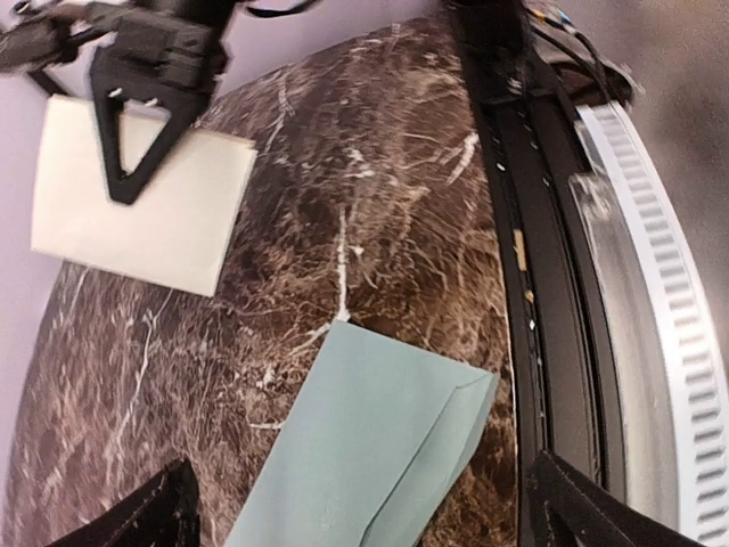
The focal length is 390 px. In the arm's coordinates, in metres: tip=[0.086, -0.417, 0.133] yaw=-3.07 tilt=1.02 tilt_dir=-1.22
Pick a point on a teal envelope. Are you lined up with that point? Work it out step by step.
Teal envelope: pixel (381, 433)
Where the gripper would land if lowered vertically: (459, 480)
Offset right in the image ≈ -0.044 m
Offset up in the image ≈ 0.031 m
Image right, in the arm's axes = (cos(yaw), sin(yaw)) = (cos(-3.07), sin(-3.07)) = (-0.997, -0.072)
Image up, in the arm's axes = (-sin(yaw), cos(yaw)) = (0.072, -0.997)
Move = offset right × image right + offset up × image up = -0.044 × (-0.997, -0.072) + 0.031 × (0.072, -0.997) = (0.046, -0.028) m
New position = tip + move = (0.086, -0.417) + (0.046, -0.028) = (0.132, -0.445) m
Length of the move = √(0.046² + (-0.028)²) = 0.054 m
Lined up (within 0.02 m)? 0.054 ≥ 0.02, so no
